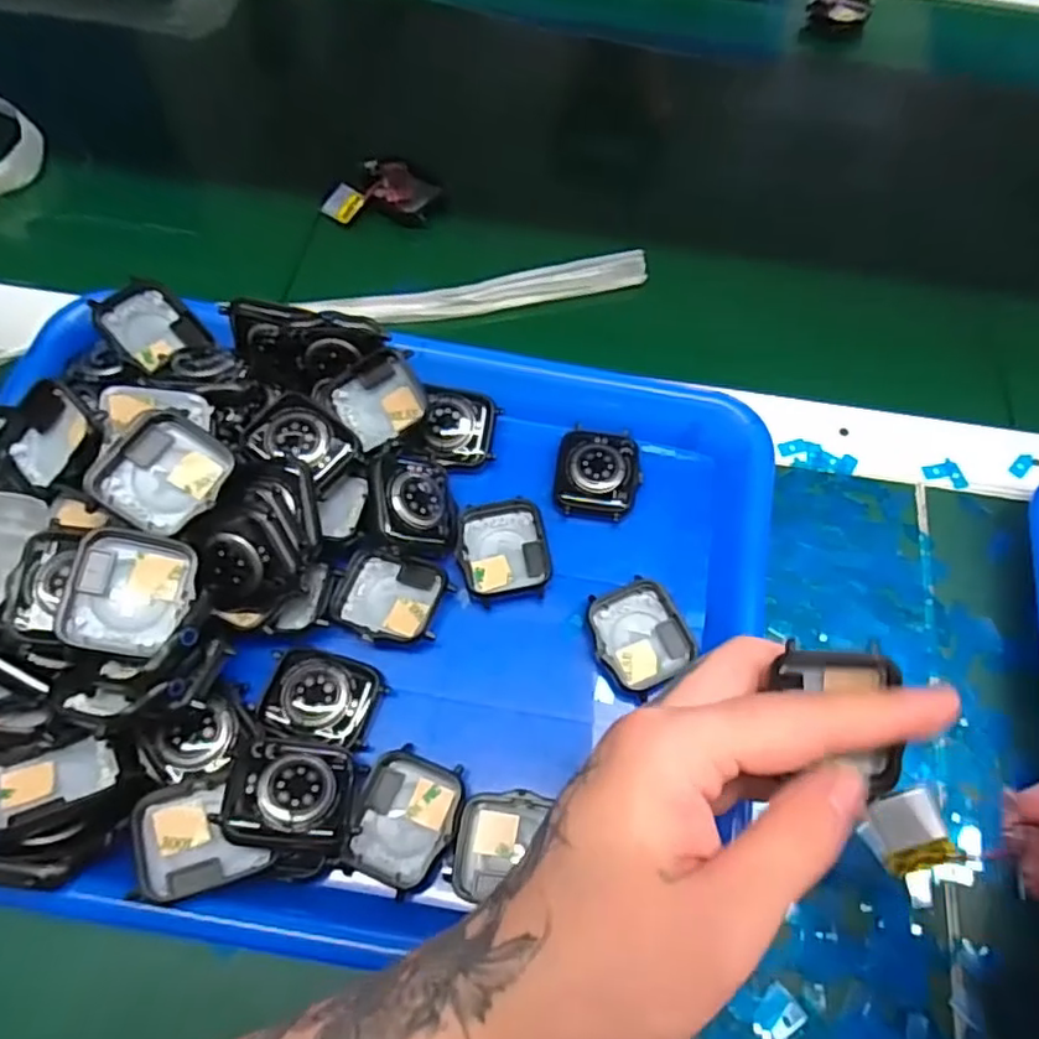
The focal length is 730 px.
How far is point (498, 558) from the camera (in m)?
0.312
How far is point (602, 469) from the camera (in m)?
0.329
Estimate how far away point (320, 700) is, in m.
0.279
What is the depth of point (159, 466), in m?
0.266
